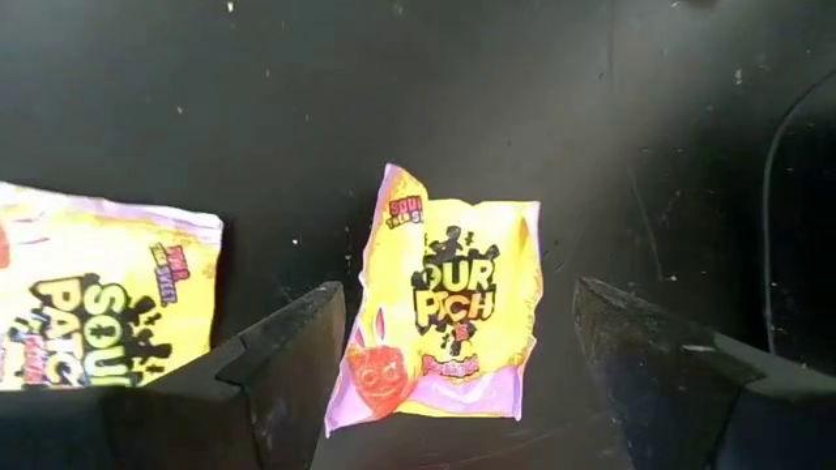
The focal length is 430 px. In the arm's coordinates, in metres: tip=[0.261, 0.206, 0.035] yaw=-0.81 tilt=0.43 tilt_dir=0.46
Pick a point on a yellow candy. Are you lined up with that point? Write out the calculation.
Yellow candy: at (450, 313)
Going straight down, the gripper lands at: (441, 296)
Error right in the picture ≈ 0.002 m
Error up in the picture ≈ -0.005 m
Picture right, in the arm's axes = (cos(yaw), sin(yaw)) = (cos(-0.81), sin(-0.81)) = (0.689, -0.724)
Picture up, in the arm's axes = (-sin(yaw), cos(yaw)) = (0.724, 0.689)
Move = error right × picture right + error up × picture up = 0.002 × (0.689, -0.724) + (-0.005) × (0.724, 0.689) = (-0.002, -0.005) m
Goal = tip + move = (0.261, 0.206) + (-0.002, -0.005) = (0.259, 0.201) m
Length of the move = √((-0.002)² + (-0.005)²) = 0.005 m
Lined up (within 0.02 m)? 0.005 < 0.02, so yes
